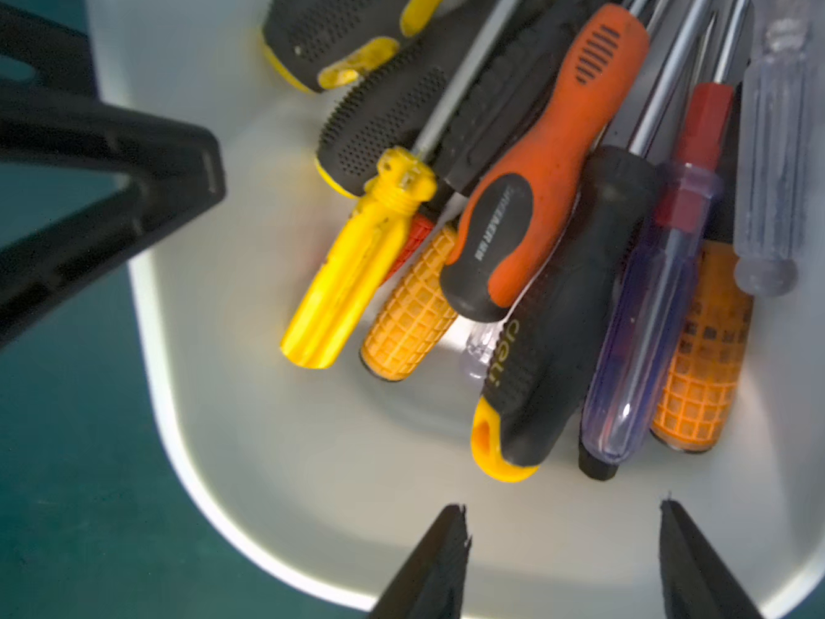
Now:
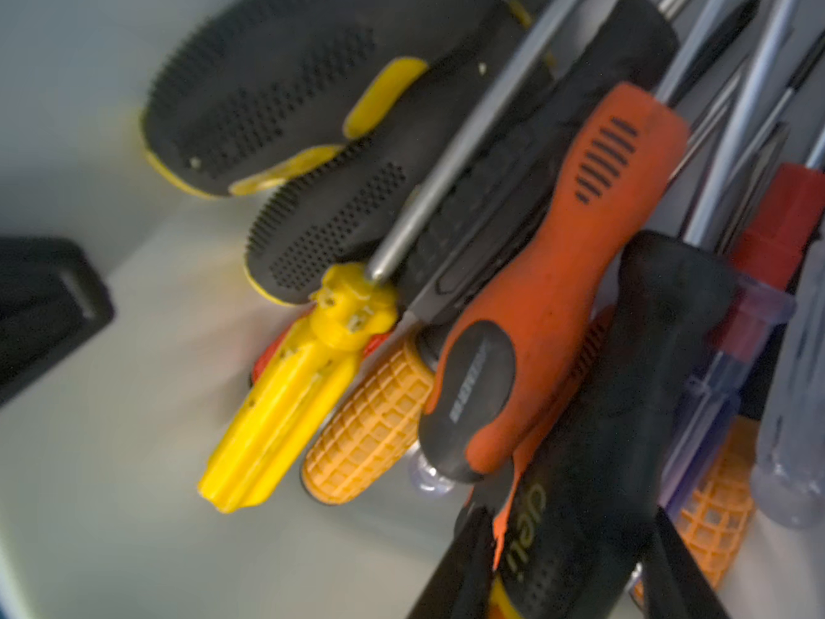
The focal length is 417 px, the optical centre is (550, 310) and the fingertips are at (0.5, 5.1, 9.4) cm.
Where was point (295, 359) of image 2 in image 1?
[360, 218]
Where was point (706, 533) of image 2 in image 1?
[692, 408]
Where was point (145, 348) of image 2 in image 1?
[243, 234]
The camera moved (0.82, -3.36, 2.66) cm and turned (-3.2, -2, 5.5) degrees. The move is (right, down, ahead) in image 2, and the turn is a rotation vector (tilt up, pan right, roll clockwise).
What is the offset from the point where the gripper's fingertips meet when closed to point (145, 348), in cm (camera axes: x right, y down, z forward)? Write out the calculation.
Same point in image 1: (243, 234)
Lens distortion: small
With the camera's turn undone = (243, 234) rotated by (3.2, 2, -5.5) degrees = (255, 241)
Disparity in x = 255 − 145 = 110 px
Pixels from centre = 255 − 550 = -295 px
Depth = (focal length × move right − pixels from centre × move ahead) / disparity = (417 × 0.82 − (-295) × 2.66) / 110 = (341.94 − (-784.7)) / 110 = 1126.64 / 110 = 10.2 cm
Right of the camera = (x − centre x) × depth / focal length = (145 − 550) × 10.2 / 417 = -9.9 cm
Down from the camera = (y − centre y) × depth / focal length = (348 − 310) × 10.2 / 417 = 0.9 cm
Offset = (right, down, depth) − fingertips = (-9.9, 0.9, 10.2) − (0.5, 5.1, 9.4) = (-10.4, -4.2, 0.8) cm
If I closed now, would that point be between the fingertips? no
